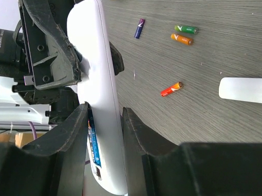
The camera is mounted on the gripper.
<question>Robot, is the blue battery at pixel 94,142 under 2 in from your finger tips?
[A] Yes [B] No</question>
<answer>[A] Yes</answer>
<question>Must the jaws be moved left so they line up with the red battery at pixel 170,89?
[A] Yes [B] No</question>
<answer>[B] No</answer>
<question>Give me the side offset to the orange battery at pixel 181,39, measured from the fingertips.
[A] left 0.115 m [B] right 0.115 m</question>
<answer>[B] right 0.115 m</answer>
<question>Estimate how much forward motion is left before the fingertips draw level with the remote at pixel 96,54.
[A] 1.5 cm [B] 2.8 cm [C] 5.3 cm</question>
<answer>[A] 1.5 cm</answer>
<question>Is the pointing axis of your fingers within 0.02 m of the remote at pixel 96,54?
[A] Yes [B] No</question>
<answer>[B] No</answer>
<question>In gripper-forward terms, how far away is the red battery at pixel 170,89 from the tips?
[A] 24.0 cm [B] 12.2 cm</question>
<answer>[B] 12.2 cm</answer>
